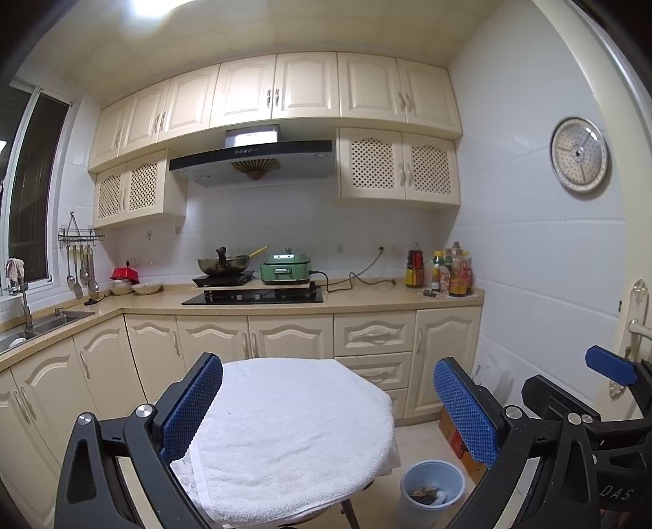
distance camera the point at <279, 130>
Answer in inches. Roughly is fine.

52

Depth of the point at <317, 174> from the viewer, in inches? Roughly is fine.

64

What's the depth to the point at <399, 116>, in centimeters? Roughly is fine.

123

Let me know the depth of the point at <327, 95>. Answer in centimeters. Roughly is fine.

120

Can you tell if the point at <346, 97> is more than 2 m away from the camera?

no

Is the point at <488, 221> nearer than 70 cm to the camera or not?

no

